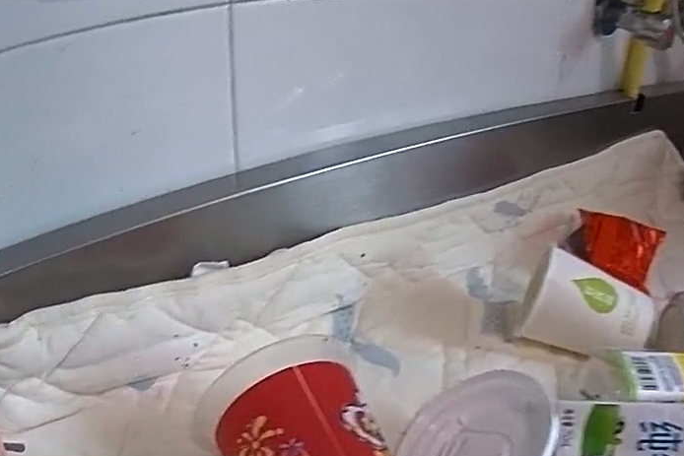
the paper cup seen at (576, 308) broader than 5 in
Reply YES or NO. NO.
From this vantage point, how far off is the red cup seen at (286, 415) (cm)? Around 26.5 cm.
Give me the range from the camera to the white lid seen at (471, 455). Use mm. Around 319 mm.
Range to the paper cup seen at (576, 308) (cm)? Around 37.6 cm.
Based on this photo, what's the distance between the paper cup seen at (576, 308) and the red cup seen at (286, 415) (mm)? Around 209 mm.
